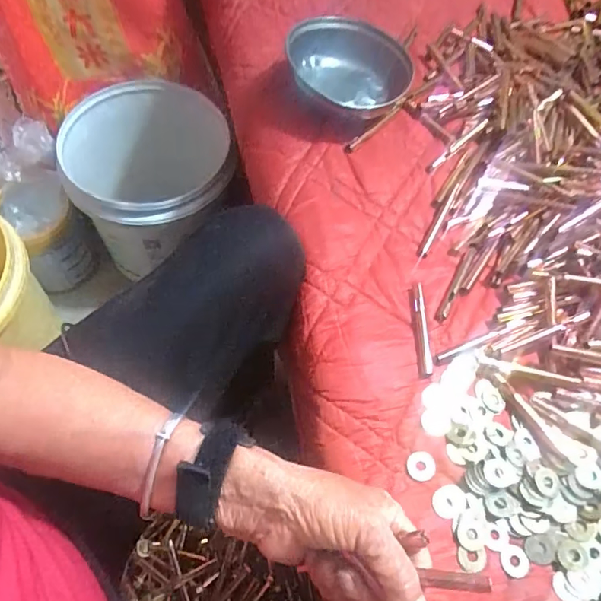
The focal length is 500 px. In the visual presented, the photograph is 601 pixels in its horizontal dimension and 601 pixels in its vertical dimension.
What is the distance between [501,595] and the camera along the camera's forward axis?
36.1 centimetres

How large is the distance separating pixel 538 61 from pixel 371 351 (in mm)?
457

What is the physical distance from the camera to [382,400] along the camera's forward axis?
420mm

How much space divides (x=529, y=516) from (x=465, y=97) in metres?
0.45

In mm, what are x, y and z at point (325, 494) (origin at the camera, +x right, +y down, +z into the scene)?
(15, 116, 294)

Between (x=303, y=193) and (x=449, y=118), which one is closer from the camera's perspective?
(x=303, y=193)

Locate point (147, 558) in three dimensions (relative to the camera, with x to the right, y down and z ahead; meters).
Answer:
(-0.201, 0.340, 0.636)

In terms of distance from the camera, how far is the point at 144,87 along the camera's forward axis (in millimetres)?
851

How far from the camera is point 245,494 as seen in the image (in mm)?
298

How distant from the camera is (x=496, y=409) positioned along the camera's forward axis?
16.85 inches

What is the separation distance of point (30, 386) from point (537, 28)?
735mm

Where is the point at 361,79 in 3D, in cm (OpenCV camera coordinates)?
(7.3, -26.5, 61.0)

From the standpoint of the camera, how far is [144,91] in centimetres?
85.3

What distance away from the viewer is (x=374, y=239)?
0.50 meters

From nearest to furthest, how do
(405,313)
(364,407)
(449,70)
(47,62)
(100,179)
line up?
(364,407), (405,313), (449,70), (47,62), (100,179)

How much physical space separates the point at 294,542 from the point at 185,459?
8.2 cm

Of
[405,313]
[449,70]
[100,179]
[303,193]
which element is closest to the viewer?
[405,313]

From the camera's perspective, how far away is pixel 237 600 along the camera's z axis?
0.57m

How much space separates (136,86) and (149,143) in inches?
3.72

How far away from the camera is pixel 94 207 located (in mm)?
741

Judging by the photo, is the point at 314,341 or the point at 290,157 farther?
the point at 290,157

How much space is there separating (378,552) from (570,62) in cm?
63.9

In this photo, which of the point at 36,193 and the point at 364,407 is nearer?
the point at 364,407
